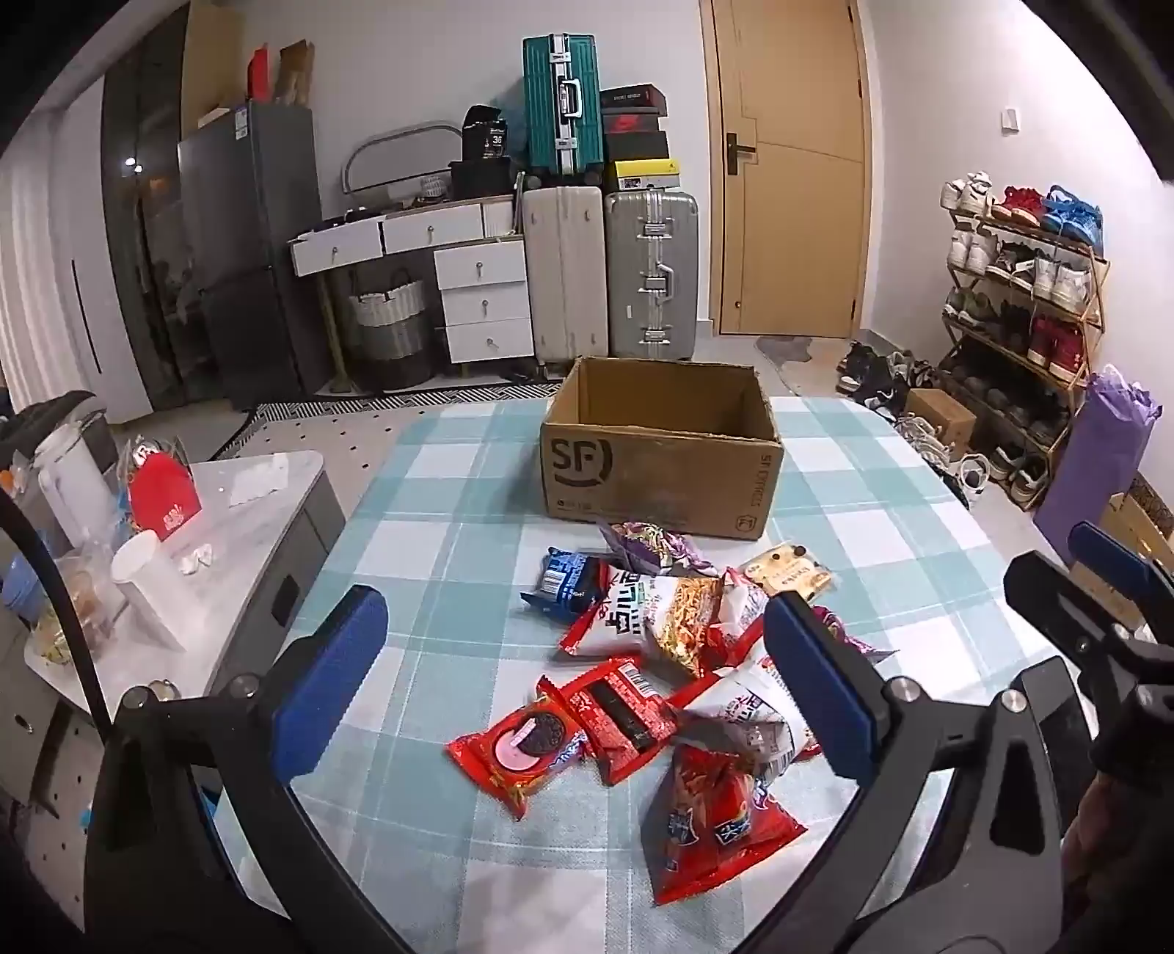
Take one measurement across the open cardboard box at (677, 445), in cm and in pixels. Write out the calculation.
Physical span ≈ 23.2 cm
Endpoints: (539, 430), (783, 457)
Span in the image = √((783 − 539)² + (457 − 430)²) = 245 px
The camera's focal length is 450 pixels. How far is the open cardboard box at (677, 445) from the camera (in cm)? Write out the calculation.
Distance from the camera = focal length × physical span / span in the image = 450 × 23.2 / 245 = 42.6 cm
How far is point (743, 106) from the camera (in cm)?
187.1
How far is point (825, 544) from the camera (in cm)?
42.5
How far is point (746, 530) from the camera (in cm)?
43.4
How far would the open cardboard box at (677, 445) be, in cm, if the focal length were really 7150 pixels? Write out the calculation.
Distance from the camera = focal length × physical span / span in the image = 7150 × 23.2 / 245 = 677.1 cm
